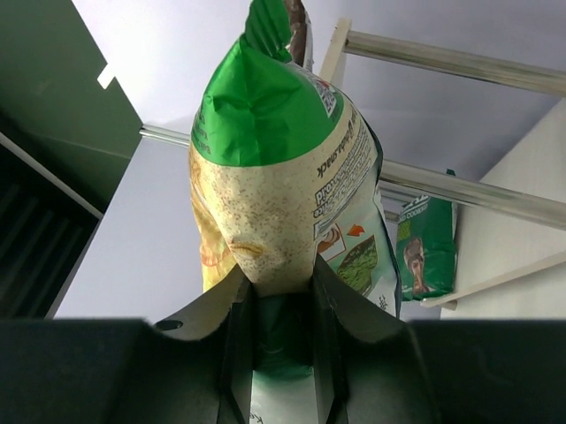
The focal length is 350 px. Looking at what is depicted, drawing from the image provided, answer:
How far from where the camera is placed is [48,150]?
72.46 inches

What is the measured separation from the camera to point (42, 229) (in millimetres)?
2092

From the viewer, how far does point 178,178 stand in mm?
1004

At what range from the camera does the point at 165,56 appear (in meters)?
0.765

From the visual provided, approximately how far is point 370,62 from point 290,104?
586 millimetres

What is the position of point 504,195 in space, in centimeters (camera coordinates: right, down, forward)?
(20.2, -1.9, 31.8)

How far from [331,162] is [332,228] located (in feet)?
0.122

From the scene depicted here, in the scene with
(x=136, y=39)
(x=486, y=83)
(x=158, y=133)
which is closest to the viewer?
(x=486, y=83)

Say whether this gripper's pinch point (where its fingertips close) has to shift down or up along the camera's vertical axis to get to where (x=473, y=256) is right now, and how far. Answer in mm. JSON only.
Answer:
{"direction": "down", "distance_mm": 46}

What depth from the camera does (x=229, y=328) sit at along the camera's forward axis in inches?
3.03

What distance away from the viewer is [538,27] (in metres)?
0.474

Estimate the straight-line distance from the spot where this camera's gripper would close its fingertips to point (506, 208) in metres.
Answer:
0.272

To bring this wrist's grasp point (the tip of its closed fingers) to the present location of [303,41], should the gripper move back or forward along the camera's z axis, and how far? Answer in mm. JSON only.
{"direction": "forward", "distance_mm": 255}

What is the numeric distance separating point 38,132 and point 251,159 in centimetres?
201.6

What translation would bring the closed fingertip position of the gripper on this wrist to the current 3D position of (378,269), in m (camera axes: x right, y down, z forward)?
(0.042, 0.004, 0.002)

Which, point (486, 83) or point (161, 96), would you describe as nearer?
point (486, 83)

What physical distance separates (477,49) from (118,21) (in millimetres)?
690

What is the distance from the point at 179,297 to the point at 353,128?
2.776 feet

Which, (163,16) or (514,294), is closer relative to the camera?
(514,294)

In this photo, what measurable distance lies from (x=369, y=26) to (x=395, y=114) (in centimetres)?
20.2

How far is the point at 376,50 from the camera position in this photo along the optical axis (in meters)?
0.395

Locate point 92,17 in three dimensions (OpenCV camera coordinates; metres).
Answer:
(-0.414, -0.424, 0.730)

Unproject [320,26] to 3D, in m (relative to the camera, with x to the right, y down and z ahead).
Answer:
(0.056, -0.314, 0.568)

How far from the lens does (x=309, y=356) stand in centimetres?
11.2

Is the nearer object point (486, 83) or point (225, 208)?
point (225, 208)

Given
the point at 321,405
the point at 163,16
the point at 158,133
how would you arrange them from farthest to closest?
the point at 158,133 → the point at 163,16 → the point at 321,405

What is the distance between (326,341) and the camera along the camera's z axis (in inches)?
2.91
